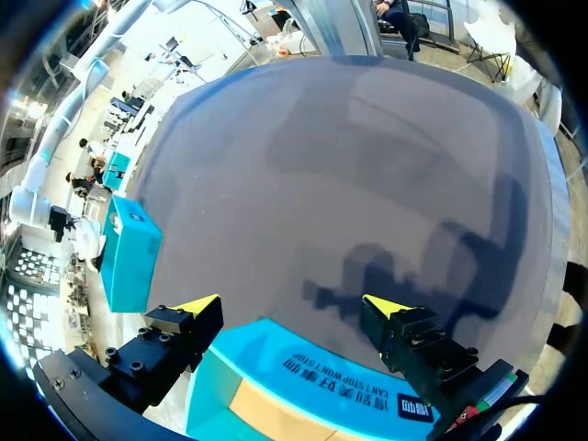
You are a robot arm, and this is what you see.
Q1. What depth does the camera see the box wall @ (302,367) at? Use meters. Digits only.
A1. 0.185

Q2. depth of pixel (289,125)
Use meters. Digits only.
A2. 0.370

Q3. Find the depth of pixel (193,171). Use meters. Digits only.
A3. 0.481

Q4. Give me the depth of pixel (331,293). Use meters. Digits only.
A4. 0.266

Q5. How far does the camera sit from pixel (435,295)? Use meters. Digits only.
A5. 0.201

